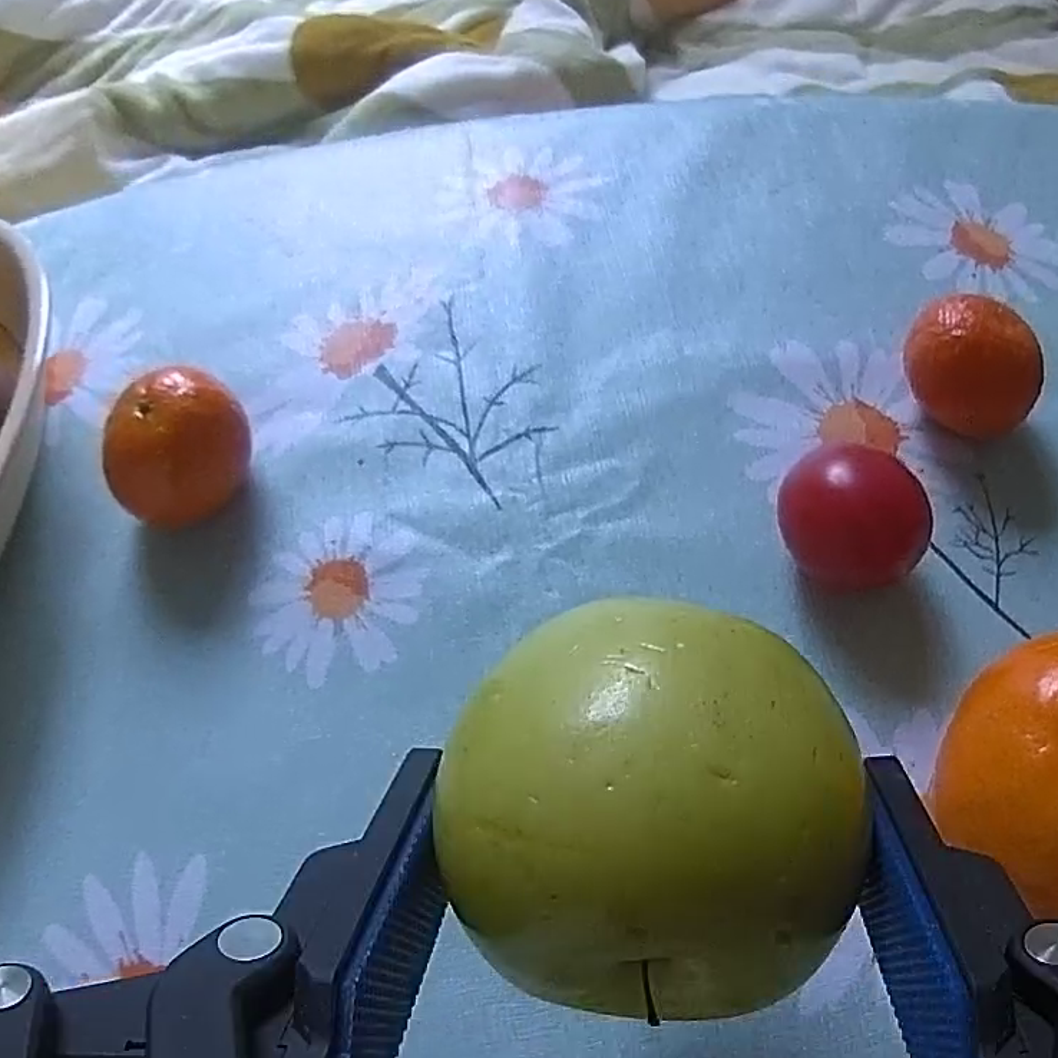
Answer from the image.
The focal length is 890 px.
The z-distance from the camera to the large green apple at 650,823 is 3.4 inches.
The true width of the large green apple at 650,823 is 1.9 inches.
